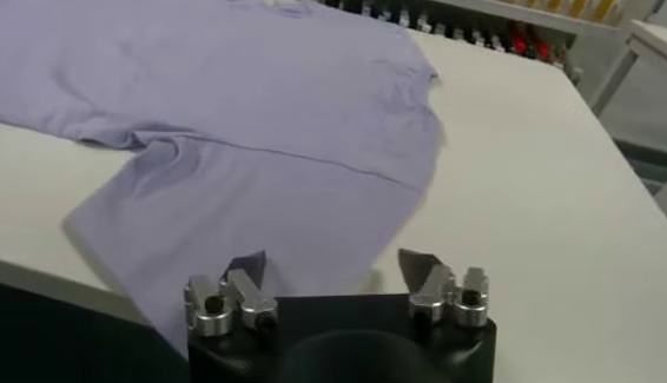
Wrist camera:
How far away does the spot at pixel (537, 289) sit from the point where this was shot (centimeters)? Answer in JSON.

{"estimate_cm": 26.9}

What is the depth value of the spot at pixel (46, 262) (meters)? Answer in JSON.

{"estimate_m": 0.221}

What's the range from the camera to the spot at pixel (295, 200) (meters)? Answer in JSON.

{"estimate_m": 0.288}

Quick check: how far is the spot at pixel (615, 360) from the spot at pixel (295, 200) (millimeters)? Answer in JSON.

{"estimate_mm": 234}

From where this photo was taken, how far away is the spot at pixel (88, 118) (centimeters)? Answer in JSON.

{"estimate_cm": 32.3}

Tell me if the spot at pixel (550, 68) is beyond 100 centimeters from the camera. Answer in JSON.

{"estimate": false}

